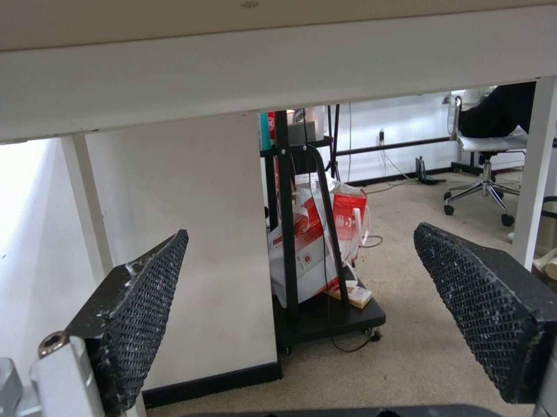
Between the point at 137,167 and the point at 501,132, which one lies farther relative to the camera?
the point at 501,132

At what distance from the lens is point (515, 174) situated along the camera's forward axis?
2808mm

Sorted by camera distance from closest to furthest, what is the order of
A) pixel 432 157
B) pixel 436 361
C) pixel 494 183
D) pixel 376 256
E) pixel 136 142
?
pixel 136 142, pixel 436 361, pixel 376 256, pixel 494 183, pixel 432 157

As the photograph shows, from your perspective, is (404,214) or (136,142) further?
(404,214)

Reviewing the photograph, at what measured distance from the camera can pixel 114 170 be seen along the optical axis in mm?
760

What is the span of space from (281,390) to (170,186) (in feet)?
1.94

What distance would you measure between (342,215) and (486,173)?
158.4cm

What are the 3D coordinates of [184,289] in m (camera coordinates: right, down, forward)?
(-0.286, 0.171, 0.848)

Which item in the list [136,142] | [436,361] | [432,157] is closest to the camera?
[136,142]

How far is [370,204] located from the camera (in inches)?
97.10

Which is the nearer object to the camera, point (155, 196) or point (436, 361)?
point (155, 196)

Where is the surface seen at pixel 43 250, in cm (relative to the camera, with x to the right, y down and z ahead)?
(-67.7, 7.8, 79.8)

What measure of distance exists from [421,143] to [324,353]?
2.64 meters

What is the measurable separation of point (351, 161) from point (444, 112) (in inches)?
42.91

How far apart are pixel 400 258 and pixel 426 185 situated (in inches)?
61.28

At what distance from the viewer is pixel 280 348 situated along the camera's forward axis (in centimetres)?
104.9

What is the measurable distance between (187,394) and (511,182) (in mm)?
2982

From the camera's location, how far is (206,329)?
2.919 feet

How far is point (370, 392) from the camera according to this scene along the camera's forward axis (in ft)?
2.89

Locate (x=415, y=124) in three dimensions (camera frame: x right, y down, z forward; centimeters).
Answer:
(148.9, -73.9, 306.5)

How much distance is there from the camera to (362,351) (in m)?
1.03

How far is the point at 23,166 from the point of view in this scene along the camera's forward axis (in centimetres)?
74.0

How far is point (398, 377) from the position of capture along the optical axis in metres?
0.91
